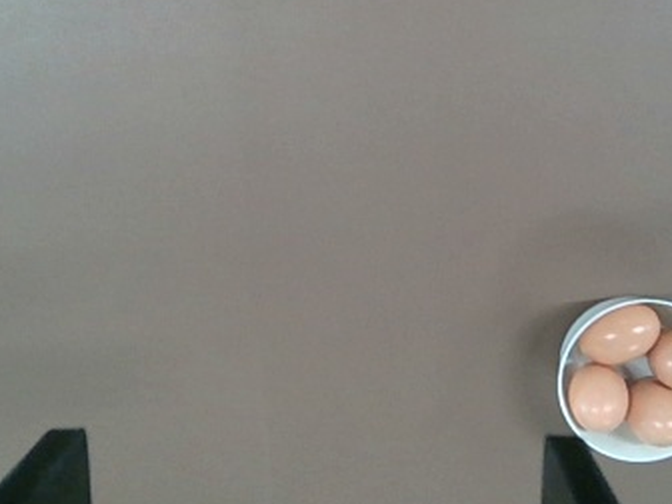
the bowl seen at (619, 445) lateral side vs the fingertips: Right.
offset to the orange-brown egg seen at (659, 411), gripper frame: Right by 0.212 m / down by 0.150 m / forward by 0.352 m.
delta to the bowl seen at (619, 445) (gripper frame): Right by 0.189 m / down by 0.180 m / forward by 0.363 m.
